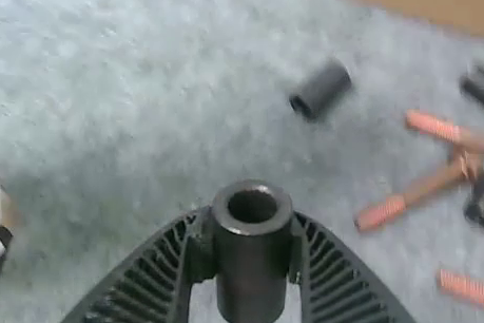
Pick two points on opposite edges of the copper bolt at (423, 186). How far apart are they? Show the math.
Real size ≈ 7.4 cm
Opposite edges: (355, 221), (481, 158)
Apparent size = √((481 − 355)² + (221 − 158)²) = 141 px
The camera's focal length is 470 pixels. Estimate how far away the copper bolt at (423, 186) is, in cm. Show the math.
Distance from the camera = focal length × real size ÷ apparent size = 470 × 7.4 ÷ 141 = 24.7 cm
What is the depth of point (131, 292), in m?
0.095
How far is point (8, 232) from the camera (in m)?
0.233
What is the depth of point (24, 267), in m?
0.226
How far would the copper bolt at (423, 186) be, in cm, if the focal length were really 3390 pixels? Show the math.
Distance from the camera = focal length × real size ÷ apparent size = 3390 × 7.4 ÷ 141 = 177.9 cm
